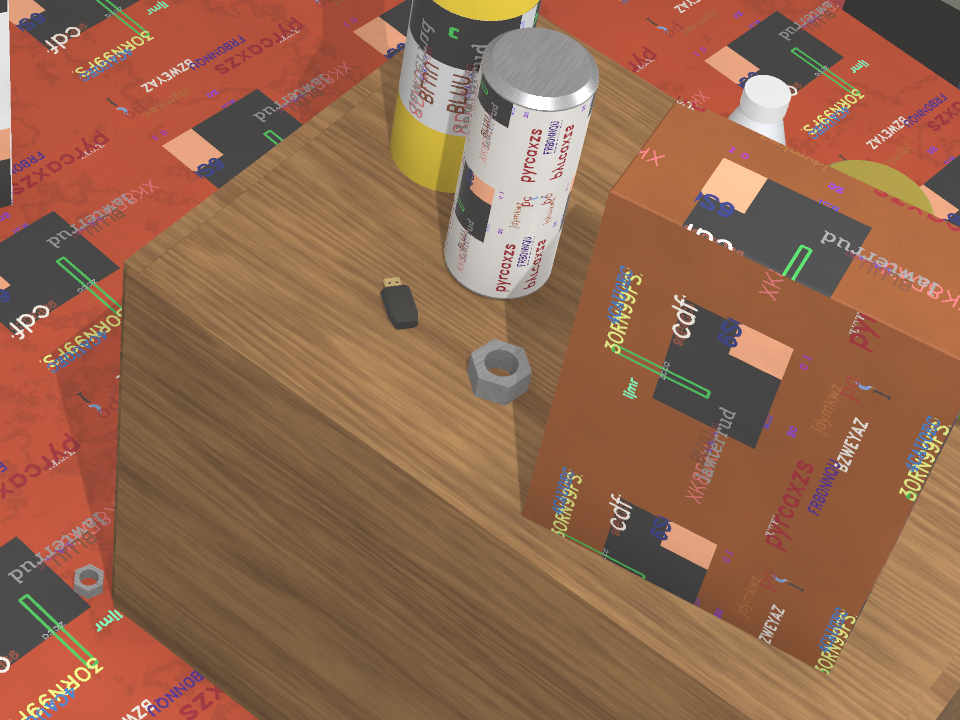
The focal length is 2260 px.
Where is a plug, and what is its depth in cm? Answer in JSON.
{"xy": [399, 304], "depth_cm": 106.7}
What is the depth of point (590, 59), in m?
1.01
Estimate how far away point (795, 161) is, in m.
0.87
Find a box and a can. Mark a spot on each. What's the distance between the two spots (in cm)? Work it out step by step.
Box: pixel (753, 381), depth ≈ 87.8 cm
Can: pixel (519, 161), depth ≈ 101.2 cm
Difference across the image ≈ 13.2 cm
Depth difference = 101.2 − 87.8 = 13.4 cm
Straight-line distance = √(difference across the image² + depth difference²) = √(13.2² + 13.4²) = 18.8 cm
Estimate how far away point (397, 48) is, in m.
1.61
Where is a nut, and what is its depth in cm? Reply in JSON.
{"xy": [88, 573], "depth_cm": 128.8}
